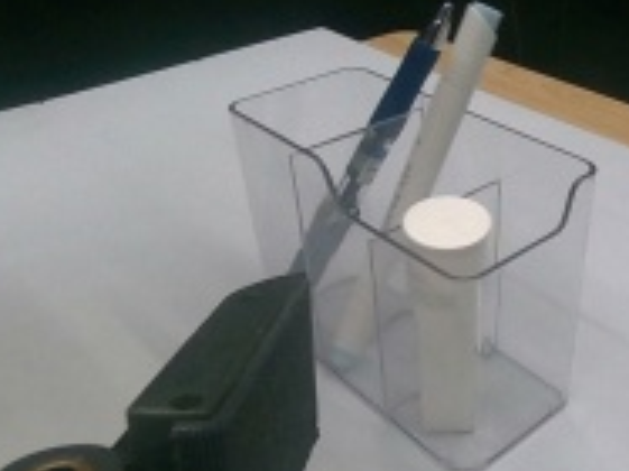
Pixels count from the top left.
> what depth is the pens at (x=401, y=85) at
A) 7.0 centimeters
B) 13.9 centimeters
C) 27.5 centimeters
C
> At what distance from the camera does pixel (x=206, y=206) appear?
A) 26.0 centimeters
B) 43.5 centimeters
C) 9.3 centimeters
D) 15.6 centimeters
B
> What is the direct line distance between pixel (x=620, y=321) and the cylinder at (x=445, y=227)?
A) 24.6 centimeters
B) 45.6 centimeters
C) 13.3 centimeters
C
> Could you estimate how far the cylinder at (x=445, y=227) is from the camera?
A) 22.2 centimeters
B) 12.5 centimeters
A
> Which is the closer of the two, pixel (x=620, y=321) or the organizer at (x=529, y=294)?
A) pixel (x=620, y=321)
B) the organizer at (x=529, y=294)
B
